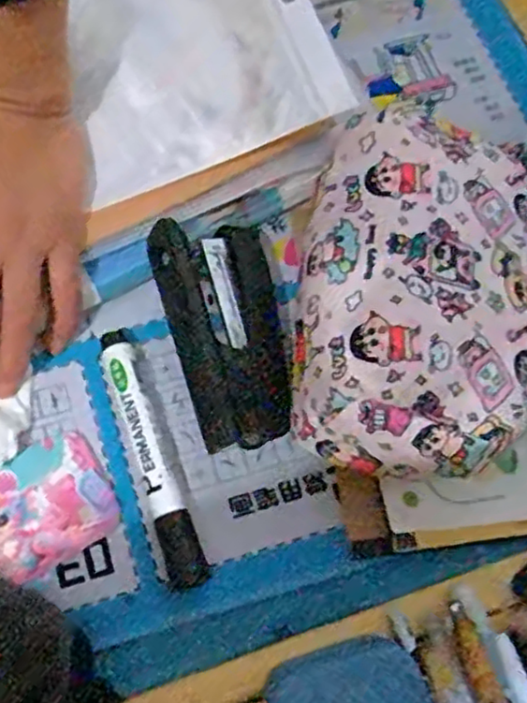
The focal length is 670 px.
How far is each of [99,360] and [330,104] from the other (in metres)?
0.173

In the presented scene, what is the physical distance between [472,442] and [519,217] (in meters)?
0.109

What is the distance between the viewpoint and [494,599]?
32.4cm

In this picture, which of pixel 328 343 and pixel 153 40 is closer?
pixel 328 343

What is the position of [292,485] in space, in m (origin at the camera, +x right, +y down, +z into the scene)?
(0.014, 0.066, 0.332)

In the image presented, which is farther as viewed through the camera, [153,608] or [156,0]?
[156,0]

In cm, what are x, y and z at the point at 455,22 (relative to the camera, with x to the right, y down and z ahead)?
(11.8, -20.5, 44.7)

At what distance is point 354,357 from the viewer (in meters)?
0.273

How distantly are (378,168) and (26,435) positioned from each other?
0.692ft

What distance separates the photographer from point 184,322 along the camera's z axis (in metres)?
0.333

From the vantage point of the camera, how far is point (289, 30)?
1.185ft

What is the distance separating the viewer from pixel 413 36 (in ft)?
1.437

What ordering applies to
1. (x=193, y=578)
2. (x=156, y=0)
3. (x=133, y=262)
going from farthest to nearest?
(x=156, y=0) → (x=133, y=262) → (x=193, y=578)

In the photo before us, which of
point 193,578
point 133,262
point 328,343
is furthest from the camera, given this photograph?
point 133,262

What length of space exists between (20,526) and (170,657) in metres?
0.094

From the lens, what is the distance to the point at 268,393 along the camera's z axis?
325 mm

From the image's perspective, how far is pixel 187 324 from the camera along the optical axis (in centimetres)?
33.3

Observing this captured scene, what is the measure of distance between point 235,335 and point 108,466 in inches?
3.56

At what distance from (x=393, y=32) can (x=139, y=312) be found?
242 mm

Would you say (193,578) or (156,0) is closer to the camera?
(193,578)

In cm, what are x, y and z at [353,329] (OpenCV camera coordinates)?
(3.6, -0.8, 27.9)

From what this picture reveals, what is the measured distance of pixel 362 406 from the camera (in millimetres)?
272

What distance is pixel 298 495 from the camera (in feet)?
1.085
